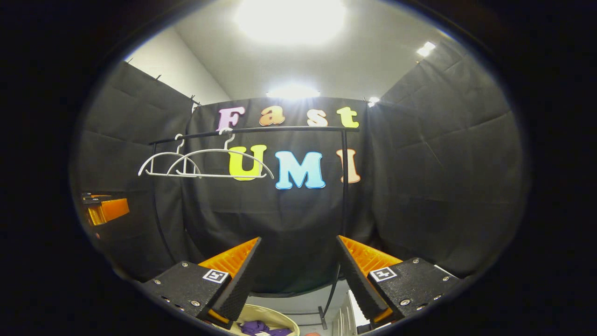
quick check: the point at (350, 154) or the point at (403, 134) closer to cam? point at (403, 134)
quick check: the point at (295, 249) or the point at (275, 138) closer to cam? point at (295, 249)
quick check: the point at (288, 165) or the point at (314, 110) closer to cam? point at (288, 165)
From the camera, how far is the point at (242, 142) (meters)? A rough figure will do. 1.14
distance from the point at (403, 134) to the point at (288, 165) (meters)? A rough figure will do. 0.83
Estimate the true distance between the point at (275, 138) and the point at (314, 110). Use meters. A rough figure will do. 0.47
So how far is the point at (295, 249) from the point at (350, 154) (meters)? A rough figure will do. 0.90
